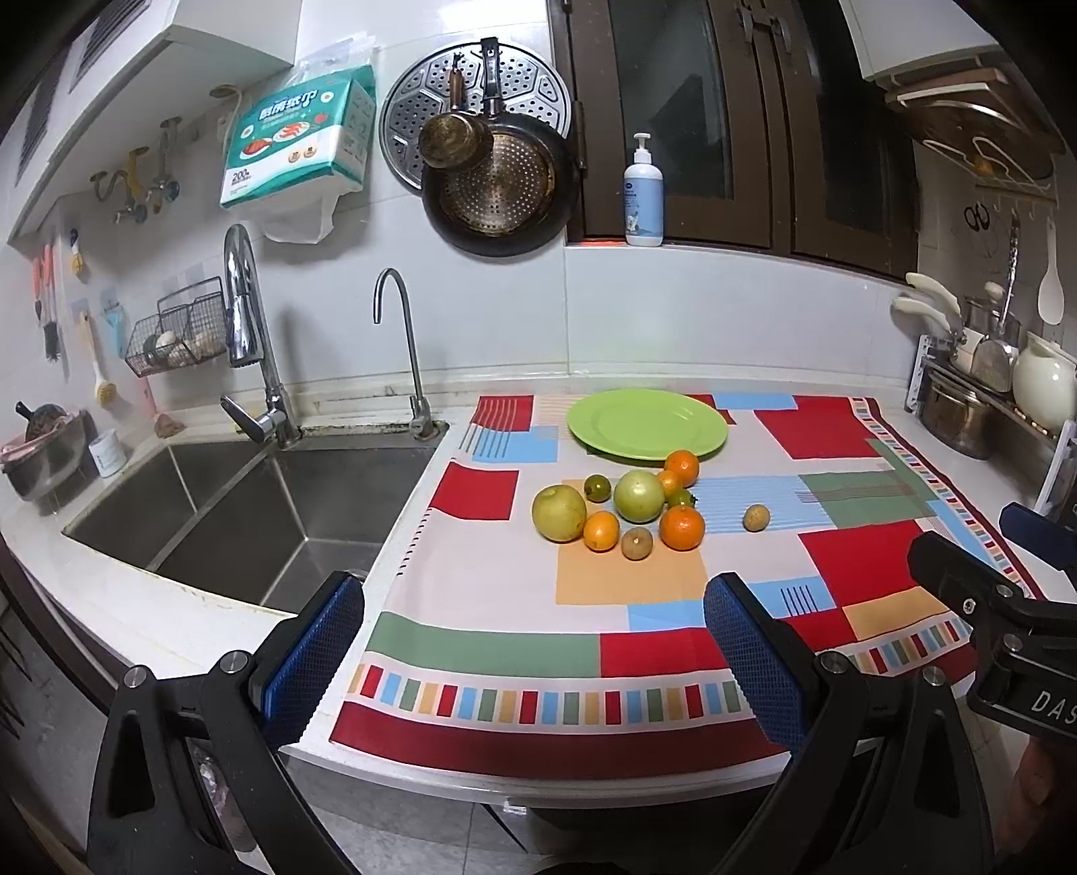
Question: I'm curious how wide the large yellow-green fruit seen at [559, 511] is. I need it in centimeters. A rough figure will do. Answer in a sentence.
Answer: From the image, the width of the large yellow-green fruit seen at [559, 511] is estimated at 5 cm.

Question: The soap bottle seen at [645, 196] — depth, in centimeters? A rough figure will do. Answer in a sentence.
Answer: The estimated depth of the soap bottle seen at [645, 196] from the camera is 51 cm.

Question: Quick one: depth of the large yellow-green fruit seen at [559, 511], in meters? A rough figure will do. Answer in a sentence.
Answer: The camera is separated from the large yellow-green fruit seen at [559, 511] by 0.35 m.

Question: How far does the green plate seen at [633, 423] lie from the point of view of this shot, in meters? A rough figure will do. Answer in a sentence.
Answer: The distance from the camera to the green plate seen at [633, 423] is 0.57 m.

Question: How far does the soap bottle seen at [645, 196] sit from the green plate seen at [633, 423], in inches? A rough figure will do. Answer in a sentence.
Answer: A string stretched from the green plate seen at [633, 423] to the soap bottle seen at [645, 196] would measure 14 in.

